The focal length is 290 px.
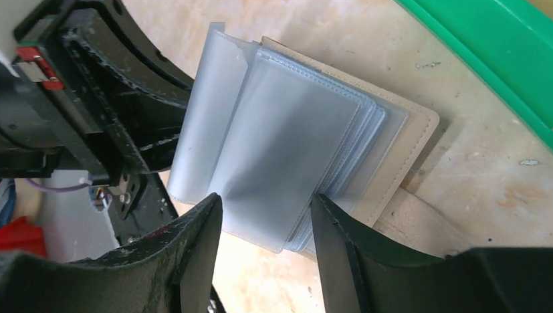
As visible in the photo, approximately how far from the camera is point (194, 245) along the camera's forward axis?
9.5 cm

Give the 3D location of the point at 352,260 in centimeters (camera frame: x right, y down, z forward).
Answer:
(2.0, 2.8, 7.7)

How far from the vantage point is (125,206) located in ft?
1.113

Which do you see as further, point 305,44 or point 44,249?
point 44,249

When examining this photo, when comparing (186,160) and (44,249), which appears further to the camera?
(44,249)

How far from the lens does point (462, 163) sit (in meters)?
0.134

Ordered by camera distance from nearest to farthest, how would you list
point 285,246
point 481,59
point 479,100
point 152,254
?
point 152,254, point 481,59, point 479,100, point 285,246

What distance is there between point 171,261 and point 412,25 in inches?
6.18

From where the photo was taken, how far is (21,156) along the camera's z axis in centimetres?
27.7

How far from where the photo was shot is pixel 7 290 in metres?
0.032

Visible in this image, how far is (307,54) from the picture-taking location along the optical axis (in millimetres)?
193

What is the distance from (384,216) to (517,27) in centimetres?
9.9

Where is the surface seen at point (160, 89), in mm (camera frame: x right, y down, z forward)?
(-63, -36, 158)

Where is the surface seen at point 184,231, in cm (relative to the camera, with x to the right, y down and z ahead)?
(-2.9, 2.4, 9.2)

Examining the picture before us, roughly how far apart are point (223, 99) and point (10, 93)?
0.106 metres

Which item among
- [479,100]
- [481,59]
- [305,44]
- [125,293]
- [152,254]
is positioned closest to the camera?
[125,293]

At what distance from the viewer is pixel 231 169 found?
6.01 inches

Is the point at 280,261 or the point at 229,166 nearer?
the point at 229,166

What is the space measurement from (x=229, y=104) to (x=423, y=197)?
0.350 feet

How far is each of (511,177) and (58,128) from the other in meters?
0.210

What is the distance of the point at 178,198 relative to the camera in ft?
0.529

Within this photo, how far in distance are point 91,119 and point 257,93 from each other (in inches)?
3.22

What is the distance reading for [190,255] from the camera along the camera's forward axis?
0.297 feet
